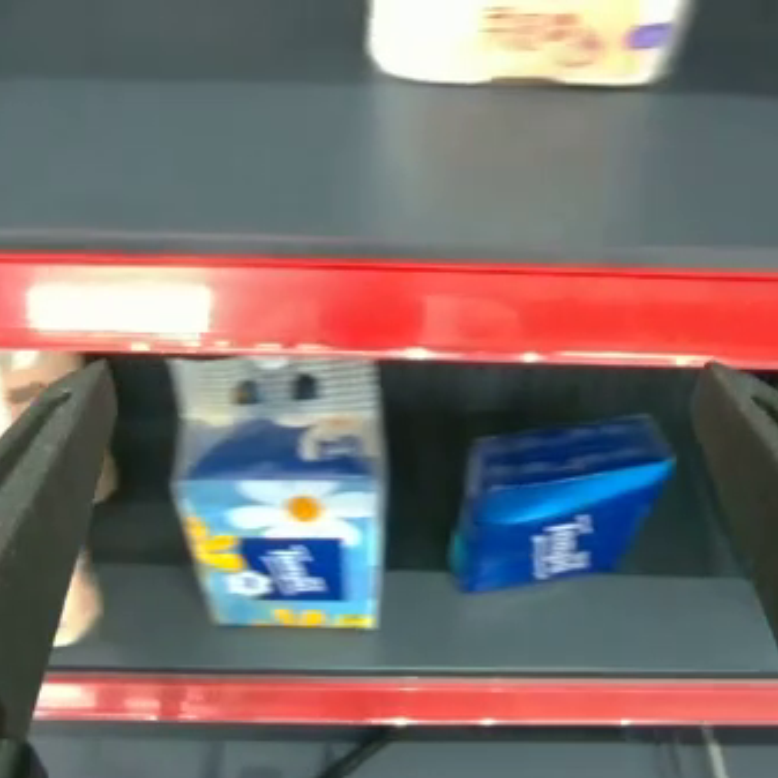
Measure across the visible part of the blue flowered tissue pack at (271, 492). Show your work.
True size ≈ 13.2 cm
Opposite edges: (176, 492), (384, 492)
Size in pixels = 384 - 176 = 208 px
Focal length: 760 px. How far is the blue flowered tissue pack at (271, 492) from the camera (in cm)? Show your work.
Distance from the camera = focal length · true size / size in pixels = 760 · 13.2 / 208 = 48.2 cm
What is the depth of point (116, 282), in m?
0.29
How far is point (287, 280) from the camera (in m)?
0.29
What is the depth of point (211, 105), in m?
0.37
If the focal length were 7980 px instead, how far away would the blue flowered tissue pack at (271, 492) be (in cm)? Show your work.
Distance from the camera = focal length · true size / size in pixels = 7980 · 13.2 / 208 = 506.4 cm
